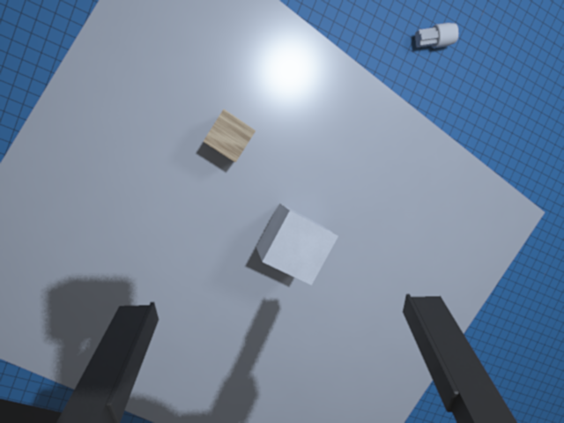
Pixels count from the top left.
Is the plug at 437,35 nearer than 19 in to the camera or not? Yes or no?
yes
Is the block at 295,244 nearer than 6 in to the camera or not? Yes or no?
no
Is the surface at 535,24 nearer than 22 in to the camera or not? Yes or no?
yes
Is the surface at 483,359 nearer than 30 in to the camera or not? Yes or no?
yes
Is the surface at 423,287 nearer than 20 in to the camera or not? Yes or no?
yes
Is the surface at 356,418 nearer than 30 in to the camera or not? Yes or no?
yes
